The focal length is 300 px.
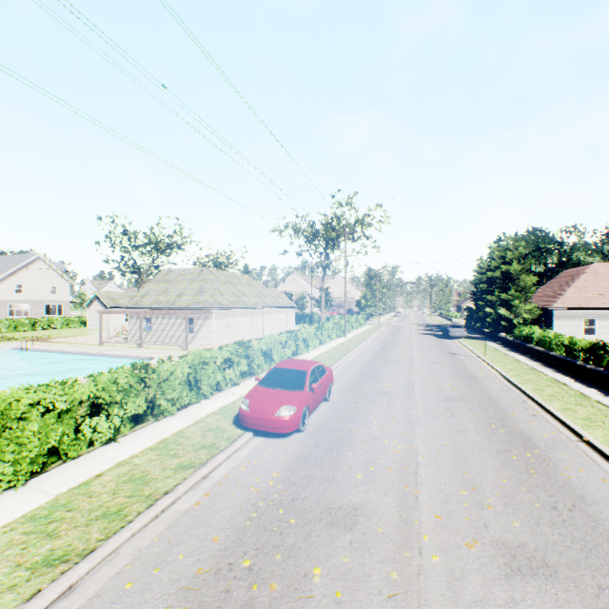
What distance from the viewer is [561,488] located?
621 cm

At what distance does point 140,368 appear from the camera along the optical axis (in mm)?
9727

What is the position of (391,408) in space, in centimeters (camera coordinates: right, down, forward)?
(313, 374, 1094)

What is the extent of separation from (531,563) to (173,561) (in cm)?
519

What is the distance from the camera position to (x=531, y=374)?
15.9 meters

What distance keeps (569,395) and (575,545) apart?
9859mm

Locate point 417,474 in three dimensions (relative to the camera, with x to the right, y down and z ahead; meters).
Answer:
(2.49, 3.74, 6.71)

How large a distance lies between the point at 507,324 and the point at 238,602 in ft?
109

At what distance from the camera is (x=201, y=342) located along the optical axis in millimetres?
27938

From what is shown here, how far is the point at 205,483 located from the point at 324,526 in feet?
8.98

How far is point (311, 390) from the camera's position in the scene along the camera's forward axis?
9.75 m

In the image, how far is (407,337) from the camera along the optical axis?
34719 millimetres

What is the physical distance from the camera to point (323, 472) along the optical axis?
6.79 meters

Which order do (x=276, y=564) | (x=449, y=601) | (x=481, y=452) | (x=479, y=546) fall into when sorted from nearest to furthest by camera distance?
(x=449, y=601), (x=276, y=564), (x=479, y=546), (x=481, y=452)

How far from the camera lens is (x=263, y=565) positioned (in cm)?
437

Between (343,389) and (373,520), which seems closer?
(373,520)

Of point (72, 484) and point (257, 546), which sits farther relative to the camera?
point (72, 484)

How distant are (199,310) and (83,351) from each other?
9.38m

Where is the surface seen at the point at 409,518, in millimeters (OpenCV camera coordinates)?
(1843, 3743, 5336)

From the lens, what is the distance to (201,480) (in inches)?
257

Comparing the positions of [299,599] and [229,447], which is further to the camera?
[229,447]

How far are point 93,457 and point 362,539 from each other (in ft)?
21.1

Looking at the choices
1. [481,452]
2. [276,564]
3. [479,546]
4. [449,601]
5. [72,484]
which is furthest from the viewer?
[481,452]
